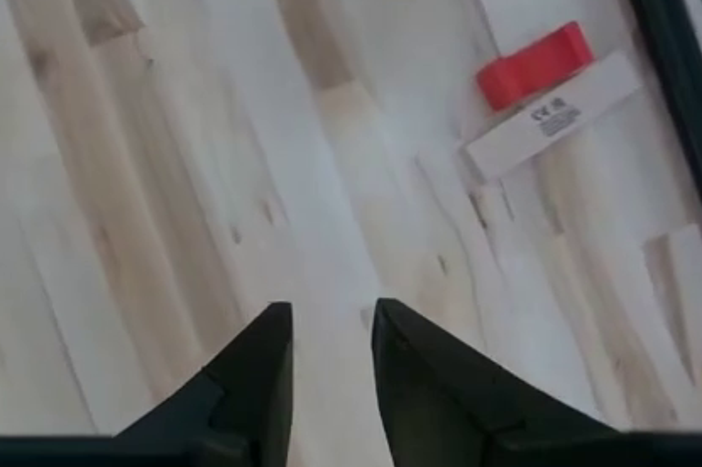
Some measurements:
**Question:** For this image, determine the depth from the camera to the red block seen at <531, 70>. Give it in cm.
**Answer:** 36.1

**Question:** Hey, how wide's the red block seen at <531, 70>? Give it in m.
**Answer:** 0.030

